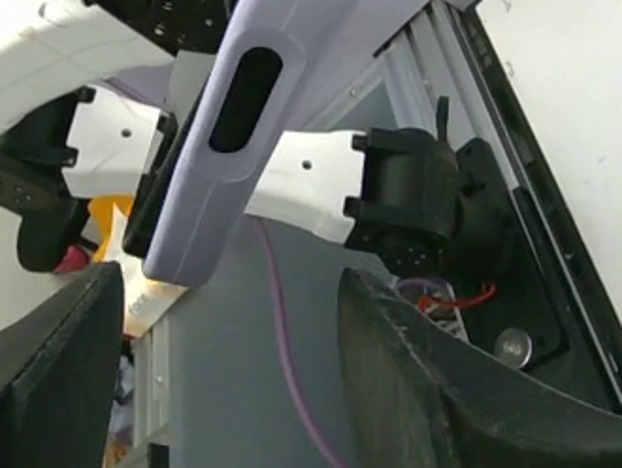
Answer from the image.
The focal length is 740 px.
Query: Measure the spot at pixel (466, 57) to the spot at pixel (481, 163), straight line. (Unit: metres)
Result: 0.120 m
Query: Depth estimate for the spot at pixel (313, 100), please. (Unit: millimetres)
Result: 838 mm
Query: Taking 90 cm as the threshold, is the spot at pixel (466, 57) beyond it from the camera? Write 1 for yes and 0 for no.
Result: 0
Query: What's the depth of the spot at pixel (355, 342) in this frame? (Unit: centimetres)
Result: 12.6 cm
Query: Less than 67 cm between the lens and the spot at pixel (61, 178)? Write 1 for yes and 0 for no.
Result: 1
